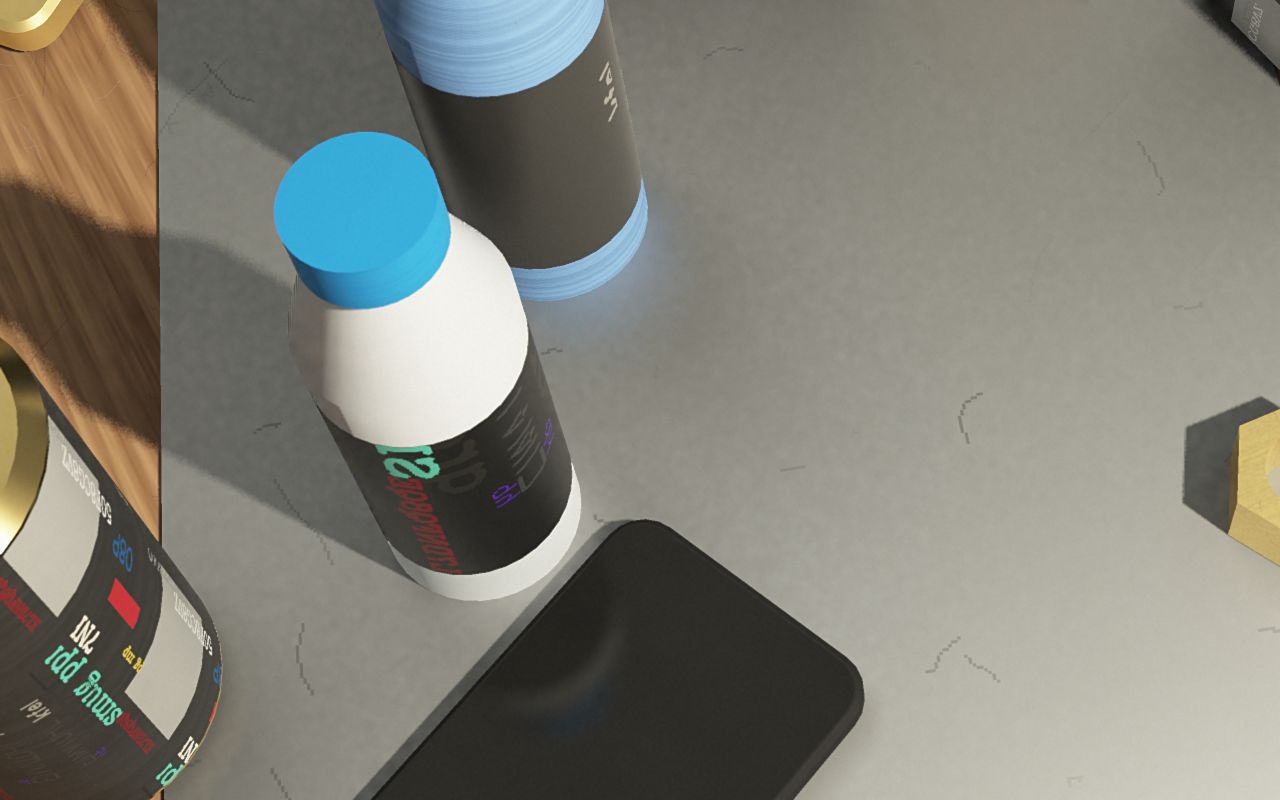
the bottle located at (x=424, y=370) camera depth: 42.0 centimetres
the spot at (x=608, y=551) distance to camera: 50.0 centimetres
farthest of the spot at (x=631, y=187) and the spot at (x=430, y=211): the spot at (x=631, y=187)
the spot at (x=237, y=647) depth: 50.8 centimetres
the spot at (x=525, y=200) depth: 50.2 centimetres
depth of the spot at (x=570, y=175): 49.9 centimetres
